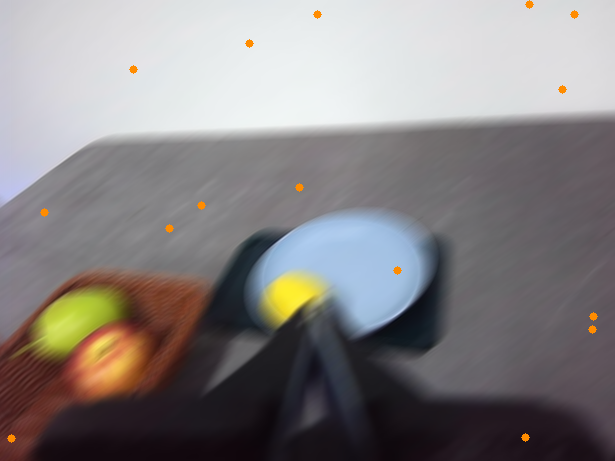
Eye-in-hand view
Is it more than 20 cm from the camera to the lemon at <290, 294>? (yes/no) Yes.
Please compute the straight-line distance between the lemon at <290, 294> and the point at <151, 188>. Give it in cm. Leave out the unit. 46.0
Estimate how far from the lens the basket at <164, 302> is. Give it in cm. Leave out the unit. 47.5
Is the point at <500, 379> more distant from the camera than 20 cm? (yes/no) Yes.
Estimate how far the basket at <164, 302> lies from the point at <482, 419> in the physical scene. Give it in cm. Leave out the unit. 46.3
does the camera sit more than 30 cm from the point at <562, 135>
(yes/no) Yes.
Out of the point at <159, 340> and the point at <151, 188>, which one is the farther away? point at <151, 188>
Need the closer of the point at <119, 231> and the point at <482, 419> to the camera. point at <482, 419>
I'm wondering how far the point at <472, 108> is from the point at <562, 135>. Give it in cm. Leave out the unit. 14.9
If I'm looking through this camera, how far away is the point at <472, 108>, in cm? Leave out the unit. 74.3
